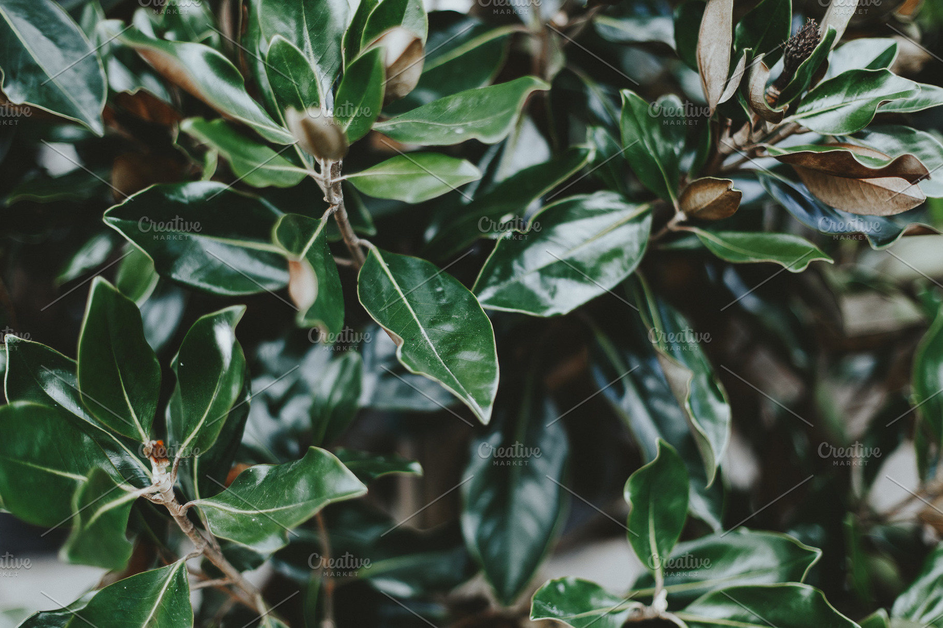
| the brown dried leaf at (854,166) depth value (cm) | 38.4 |
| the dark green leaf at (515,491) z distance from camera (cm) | 55.1 |
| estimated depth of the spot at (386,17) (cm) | 37.5 |
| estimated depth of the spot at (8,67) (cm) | 42.0 |
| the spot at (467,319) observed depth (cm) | 37.3 |
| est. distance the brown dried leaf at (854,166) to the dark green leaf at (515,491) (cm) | 34.9 |
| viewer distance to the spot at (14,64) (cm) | 42.2 |
